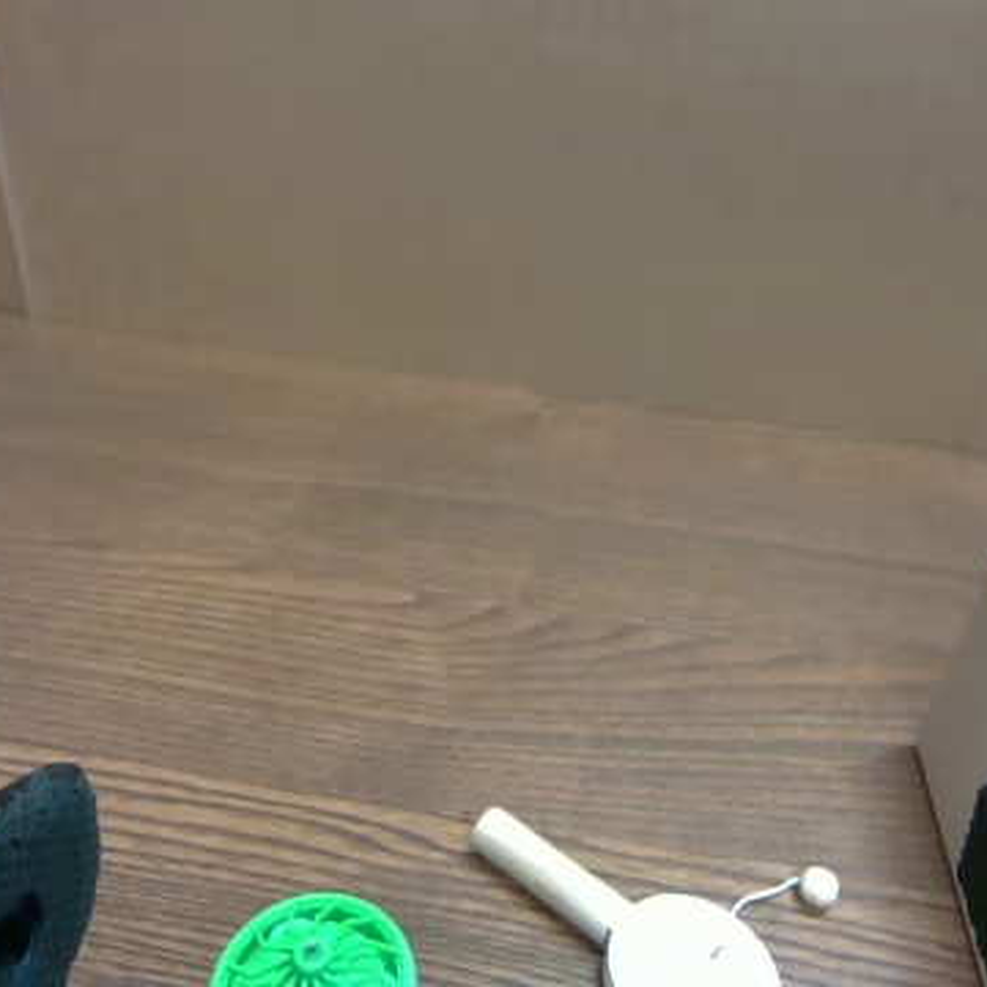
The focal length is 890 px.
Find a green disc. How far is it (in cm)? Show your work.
Pixel: (324, 941)
Edges: (234, 940), (404, 940)
Apparent size = 404 - 234 = 170 px
Actual size ≈ 4.4 cm
Distance from the camera = focal length · actual size / apparent size = 890 · 4.4 / 170 = 23.0 cm
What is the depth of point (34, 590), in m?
0.380
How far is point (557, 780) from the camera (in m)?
0.320
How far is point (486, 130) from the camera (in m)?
0.541
